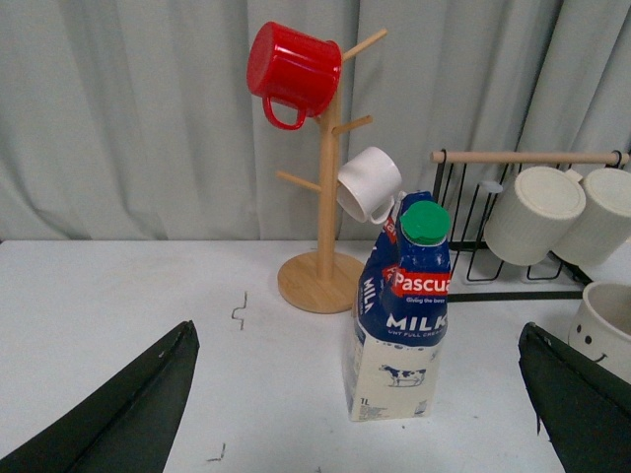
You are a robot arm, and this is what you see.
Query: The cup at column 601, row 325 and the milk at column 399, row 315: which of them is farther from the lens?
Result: Looks like the cup.
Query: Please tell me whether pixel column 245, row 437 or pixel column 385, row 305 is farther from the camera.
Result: Pixel column 245, row 437, it's more distant.
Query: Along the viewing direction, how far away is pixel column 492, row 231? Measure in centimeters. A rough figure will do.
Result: I'd estimate 48 cm.
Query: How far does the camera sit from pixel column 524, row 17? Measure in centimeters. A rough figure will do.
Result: The camera is 44 cm from pixel column 524, row 17.
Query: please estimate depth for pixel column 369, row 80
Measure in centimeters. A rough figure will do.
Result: That's 46 cm.
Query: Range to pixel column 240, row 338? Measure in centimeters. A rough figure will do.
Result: 45 cm.
